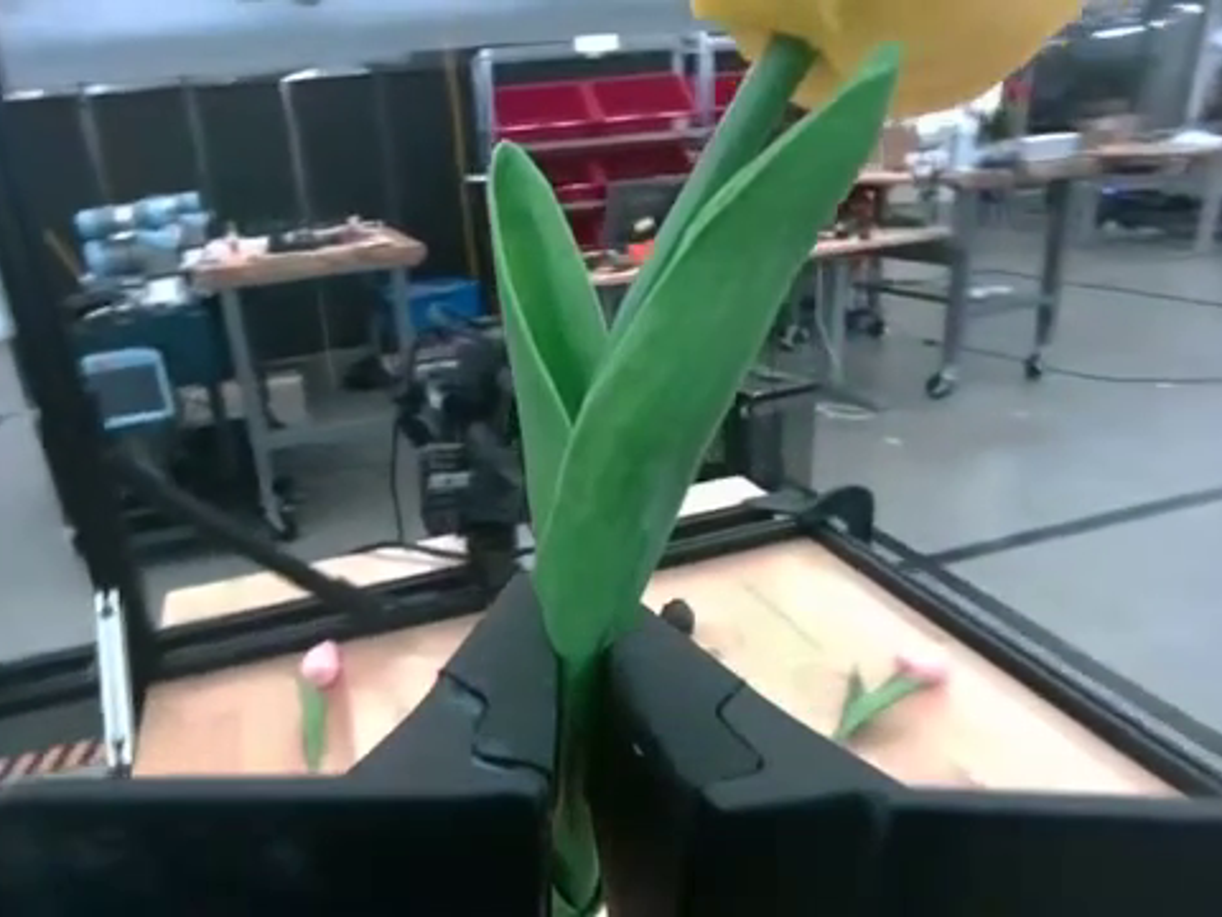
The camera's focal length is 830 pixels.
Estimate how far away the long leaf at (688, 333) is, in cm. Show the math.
True size ≈ 1.2 cm
Endpoints: (642, 310), (749, 364)
Size in the image = √((749 - 642)² + (364 - 310)²) = 120 px
Depth = focal length × true size / size in the image = 830 × 1.2 / 120 = 8.3 cm
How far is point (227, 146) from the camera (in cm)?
437.6
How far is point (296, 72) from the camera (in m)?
4.375
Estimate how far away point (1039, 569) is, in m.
2.357
